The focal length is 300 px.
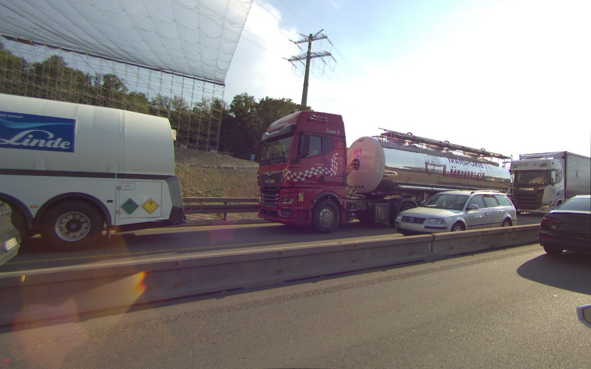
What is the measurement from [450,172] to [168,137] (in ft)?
38.6

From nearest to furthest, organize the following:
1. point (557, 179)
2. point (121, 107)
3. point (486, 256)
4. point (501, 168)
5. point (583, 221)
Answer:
1. point (583, 221)
2. point (486, 256)
3. point (121, 107)
4. point (501, 168)
5. point (557, 179)

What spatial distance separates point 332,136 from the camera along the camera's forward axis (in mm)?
9890

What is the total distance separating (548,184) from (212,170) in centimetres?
6054

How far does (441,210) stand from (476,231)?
1064 mm

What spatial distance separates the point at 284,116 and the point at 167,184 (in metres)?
4.22

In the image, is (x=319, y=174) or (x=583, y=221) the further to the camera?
(x=319, y=174)

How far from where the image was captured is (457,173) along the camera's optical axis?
13.9 meters

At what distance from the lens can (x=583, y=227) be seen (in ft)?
18.8

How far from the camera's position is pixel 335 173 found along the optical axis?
9913 millimetres

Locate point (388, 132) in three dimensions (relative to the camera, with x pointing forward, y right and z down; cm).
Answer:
(1183, 355, -205)

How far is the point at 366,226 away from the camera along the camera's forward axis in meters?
10.9

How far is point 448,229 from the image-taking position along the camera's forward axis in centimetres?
698

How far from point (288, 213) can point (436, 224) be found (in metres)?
4.10

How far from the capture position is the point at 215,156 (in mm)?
77803

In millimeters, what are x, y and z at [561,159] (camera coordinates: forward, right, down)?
(19294, 16809, -1696)

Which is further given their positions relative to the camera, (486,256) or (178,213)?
(178,213)

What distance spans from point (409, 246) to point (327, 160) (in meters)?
4.21

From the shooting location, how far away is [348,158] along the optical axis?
40.1ft

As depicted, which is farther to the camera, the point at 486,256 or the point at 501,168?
the point at 501,168

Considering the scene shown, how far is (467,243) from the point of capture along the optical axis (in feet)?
24.5

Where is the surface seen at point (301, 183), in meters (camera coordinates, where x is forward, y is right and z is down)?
(9.21, 0.11, -0.09)

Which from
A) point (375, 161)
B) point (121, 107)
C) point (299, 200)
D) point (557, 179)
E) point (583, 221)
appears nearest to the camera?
point (583, 221)
